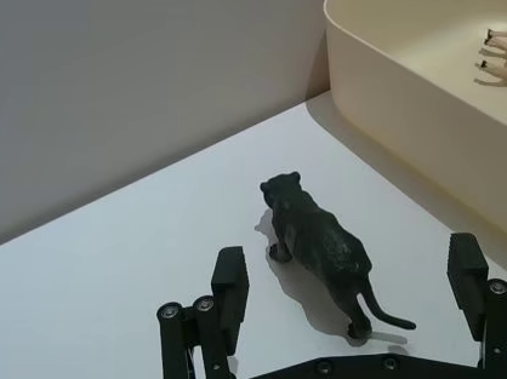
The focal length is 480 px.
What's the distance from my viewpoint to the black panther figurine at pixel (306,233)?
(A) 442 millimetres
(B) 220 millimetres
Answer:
B
